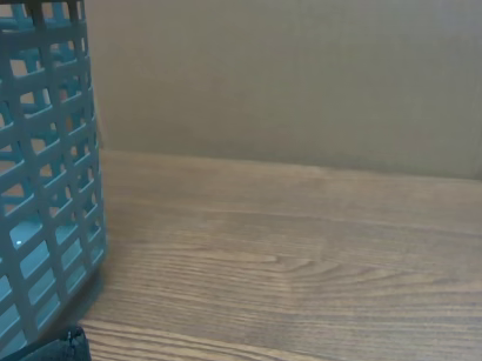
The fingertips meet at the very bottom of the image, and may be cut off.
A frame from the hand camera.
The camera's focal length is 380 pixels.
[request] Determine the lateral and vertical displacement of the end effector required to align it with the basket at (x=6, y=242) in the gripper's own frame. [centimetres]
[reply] Left: 15.6 centimetres and down: 3.7 centimetres.
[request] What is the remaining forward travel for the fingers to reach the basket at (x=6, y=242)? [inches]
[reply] ~4.5 inches.
